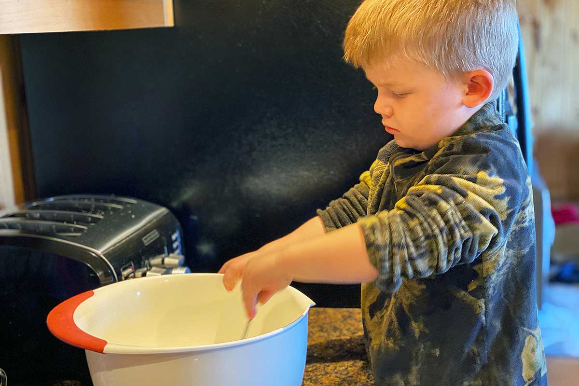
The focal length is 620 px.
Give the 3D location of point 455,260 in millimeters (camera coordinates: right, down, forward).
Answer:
(164, 66, 612)

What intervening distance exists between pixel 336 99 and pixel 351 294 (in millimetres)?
342

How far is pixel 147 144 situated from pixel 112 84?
0.40 feet

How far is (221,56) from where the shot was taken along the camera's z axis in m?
1.05

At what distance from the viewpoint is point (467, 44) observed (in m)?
0.65

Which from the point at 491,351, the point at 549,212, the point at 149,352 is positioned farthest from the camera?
the point at 549,212

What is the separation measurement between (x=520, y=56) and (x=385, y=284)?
60 cm

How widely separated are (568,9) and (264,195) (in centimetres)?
283

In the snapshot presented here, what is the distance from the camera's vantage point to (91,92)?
3.65 feet

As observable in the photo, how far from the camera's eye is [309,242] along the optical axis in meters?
0.62

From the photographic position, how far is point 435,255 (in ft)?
1.96

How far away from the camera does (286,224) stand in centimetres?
109

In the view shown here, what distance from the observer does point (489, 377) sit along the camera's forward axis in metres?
0.72

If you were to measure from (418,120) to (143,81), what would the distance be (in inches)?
23.0

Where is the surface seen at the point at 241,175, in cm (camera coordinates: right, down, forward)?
(-8, -3, 109)

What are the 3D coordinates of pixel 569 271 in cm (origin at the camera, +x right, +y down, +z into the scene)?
(127, 36, 282)

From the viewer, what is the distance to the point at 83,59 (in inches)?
43.4

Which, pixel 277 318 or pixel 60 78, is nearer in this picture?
pixel 277 318

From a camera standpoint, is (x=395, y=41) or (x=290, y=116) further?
(x=290, y=116)

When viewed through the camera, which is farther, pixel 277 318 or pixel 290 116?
pixel 290 116

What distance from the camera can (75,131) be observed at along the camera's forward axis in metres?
1.13

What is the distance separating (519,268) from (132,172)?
703mm

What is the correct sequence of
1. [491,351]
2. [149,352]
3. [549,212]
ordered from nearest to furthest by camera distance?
[149,352], [491,351], [549,212]
